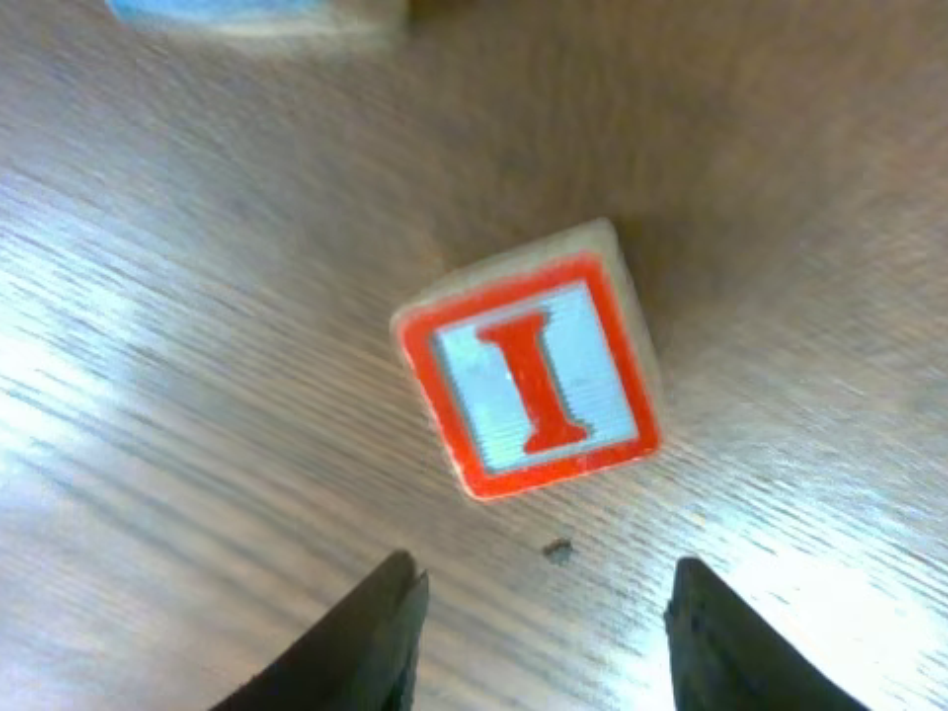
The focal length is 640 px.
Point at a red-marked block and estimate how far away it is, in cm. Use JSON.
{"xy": [522, 336], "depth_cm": 8.4}
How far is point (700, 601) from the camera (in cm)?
7.7
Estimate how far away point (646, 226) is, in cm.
10.8
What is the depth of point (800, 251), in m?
0.105
